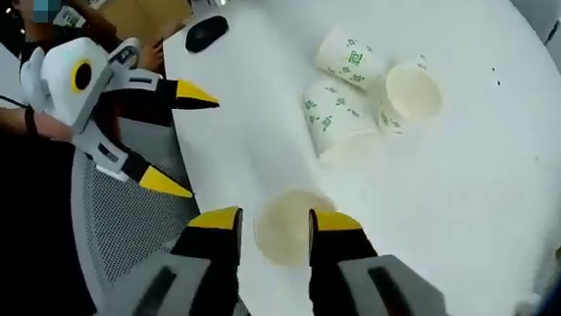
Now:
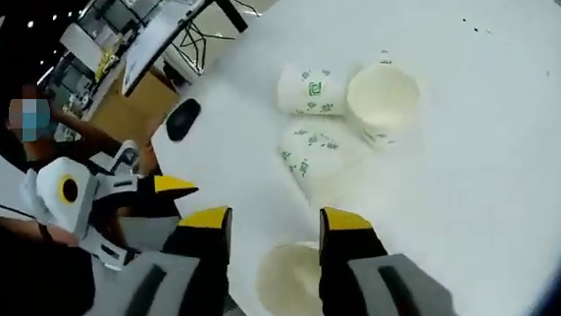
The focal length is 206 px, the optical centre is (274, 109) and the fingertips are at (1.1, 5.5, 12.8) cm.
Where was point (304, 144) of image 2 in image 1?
[332, 102]
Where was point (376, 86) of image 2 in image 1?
[409, 82]
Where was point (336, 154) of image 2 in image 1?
[357, 122]
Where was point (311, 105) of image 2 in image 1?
[345, 70]
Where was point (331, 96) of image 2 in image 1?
[367, 71]
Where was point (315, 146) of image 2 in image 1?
[342, 108]
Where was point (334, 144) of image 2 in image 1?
[357, 113]
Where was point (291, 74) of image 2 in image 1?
[338, 36]
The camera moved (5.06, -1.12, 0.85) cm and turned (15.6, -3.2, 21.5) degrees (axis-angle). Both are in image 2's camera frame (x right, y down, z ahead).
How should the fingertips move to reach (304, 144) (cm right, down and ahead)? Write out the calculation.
Same point in image 1: (332, 102)
Lens distortion: small
Without the rotation = (332, 102) rotated by (-15.6, 3.2, -21.5) degrees = (349, 134)
Disparity in x = 349 - 304 = 45 px
Pixels from centre = 349 - 274 = 75 px
Depth = (focal length * move right - pixels from centre * move ahead) / disparity = (206 * 5.06 - 75 * 0.85) / 45 = (1042.36 - 63.75) / 45 = 978.61 / 45 = 21.7 cm
Right of the camera = (x - centre x) * depth / focal length = (304 - 274) * 21.7 / 206 = 3.2 cm
Down from the camera = (y - centre y) * depth / focal length = (144 - 109) * 21.7 / 206 = 3.7 cm
Offset = (right, down, depth) - fingertips = (3.2, 3.7, 21.7) - (1.1, 5.5, 12.8) = (2.1, -1.8, 8.9) cm
Would the fingertips close on that exact spot? no
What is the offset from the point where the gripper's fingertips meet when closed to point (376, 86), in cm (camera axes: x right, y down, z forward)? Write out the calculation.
Same point in image 1: (409, 82)
Lens distortion: too large to triangulate
Depth ~ 18.6 cm
Right of the camera ~ 10.1 cm
Down from the camera ~ -2.3 cm
Offset = (right, down, depth) - fingertips = (10.1, -2.3, 18.6) - (1.1, 5.5, 12.8) = (9.0, -7.8, 5.8) cm
Would the fingertips close on that exact spot? no
